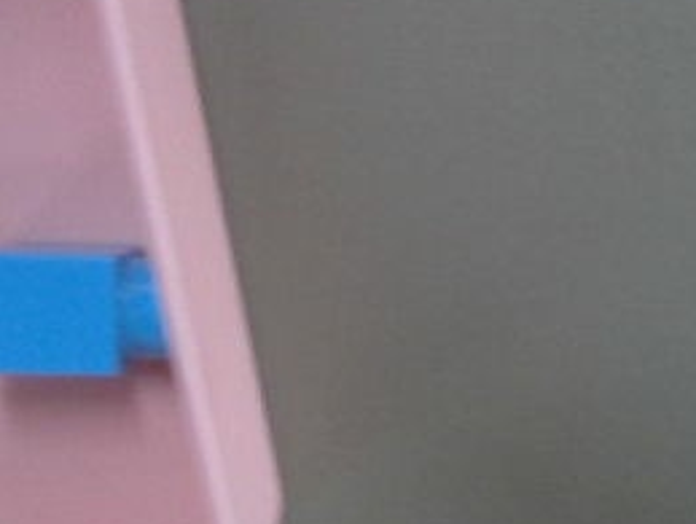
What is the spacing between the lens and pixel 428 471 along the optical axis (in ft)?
1.183

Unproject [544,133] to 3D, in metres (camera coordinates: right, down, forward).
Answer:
(0.055, -0.036, 0.347)

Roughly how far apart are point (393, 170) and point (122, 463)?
115mm

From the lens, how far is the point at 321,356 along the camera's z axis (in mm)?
360

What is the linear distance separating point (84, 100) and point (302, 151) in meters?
0.063

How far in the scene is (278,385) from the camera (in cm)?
36.2

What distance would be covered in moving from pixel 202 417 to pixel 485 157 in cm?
12.7

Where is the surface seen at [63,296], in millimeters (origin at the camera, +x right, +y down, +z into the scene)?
(-73, 9, 332)

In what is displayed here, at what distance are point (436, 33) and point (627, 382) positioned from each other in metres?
0.114

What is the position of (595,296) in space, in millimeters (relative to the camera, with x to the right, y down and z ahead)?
(70, 10, 350)

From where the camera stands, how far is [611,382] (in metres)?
0.353

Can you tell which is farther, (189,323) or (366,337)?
(366,337)

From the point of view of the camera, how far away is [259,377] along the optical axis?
1.190ft

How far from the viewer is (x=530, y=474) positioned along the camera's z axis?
1.173 ft

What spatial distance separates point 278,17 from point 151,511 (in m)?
0.147

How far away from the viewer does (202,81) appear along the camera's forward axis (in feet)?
1.164

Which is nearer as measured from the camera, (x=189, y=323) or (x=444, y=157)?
(x=189, y=323)

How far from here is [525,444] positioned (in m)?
0.357

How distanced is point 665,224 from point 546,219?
3.4 cm

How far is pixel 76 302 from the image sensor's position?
33.2cm

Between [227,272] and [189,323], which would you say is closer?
[189,323]
